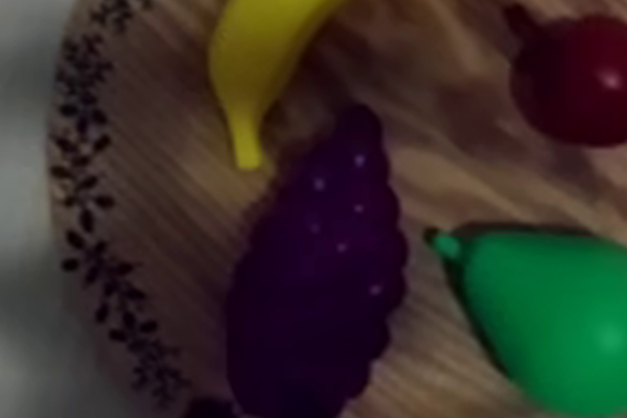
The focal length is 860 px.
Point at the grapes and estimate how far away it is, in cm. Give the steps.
Pixel: (322, 265)
Opposite edges: (249, 240), (394, 309)
Apparent size = sqrt((394 - 249)**2 + (309 - 240)**2) = 161 px
Actual size ~ 5.2 cm
Distance from the camera = focal length * actual size / apparent size = 860 * 5.2 / 161 = 27.8 cm
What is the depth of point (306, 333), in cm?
26.6
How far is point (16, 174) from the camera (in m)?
0.326
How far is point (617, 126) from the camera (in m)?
0.271
